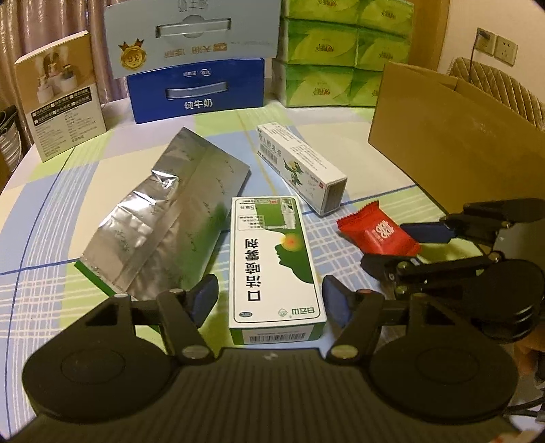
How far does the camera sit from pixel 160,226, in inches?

About 6.0 inches.

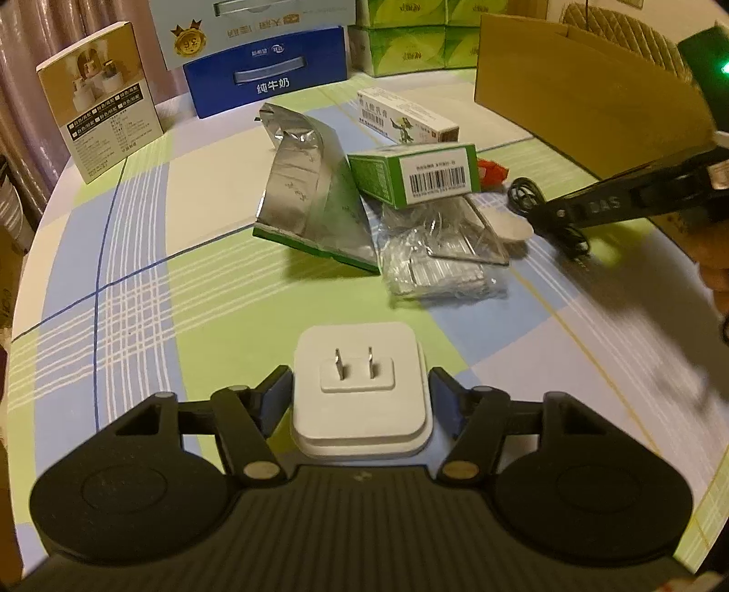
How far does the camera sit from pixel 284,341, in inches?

About 7.2 inches.

